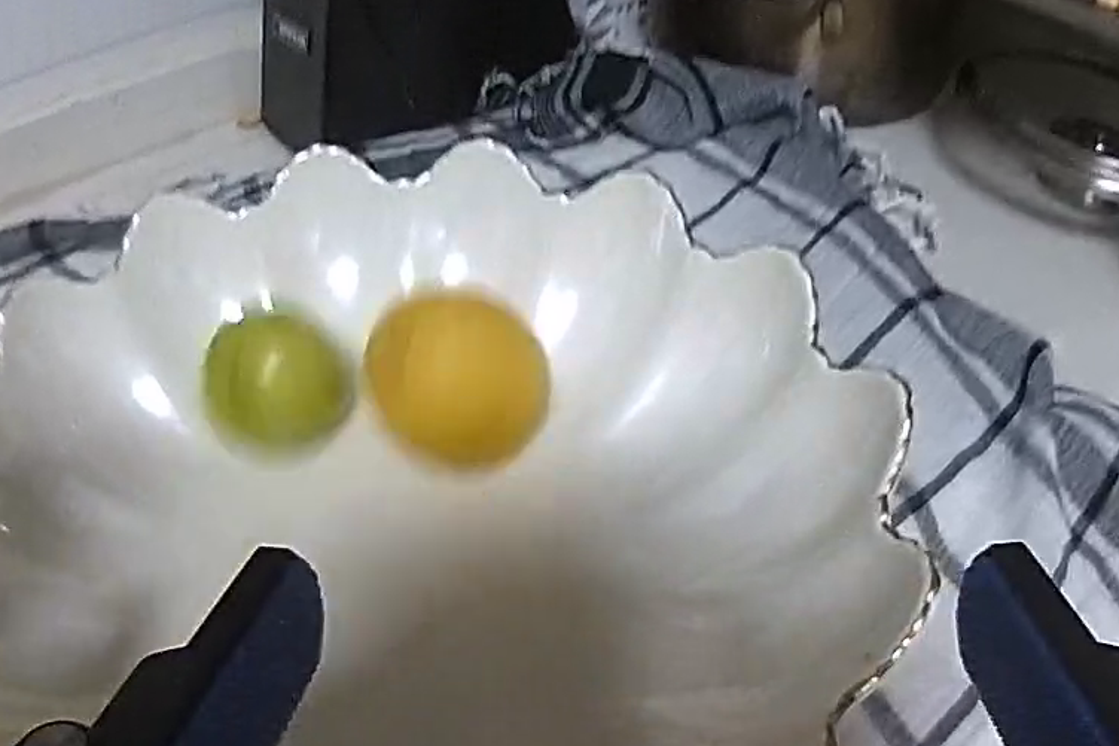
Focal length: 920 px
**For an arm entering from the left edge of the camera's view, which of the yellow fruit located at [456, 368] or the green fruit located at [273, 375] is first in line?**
The green fruit.

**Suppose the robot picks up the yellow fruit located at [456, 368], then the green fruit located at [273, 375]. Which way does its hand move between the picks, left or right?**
Left.

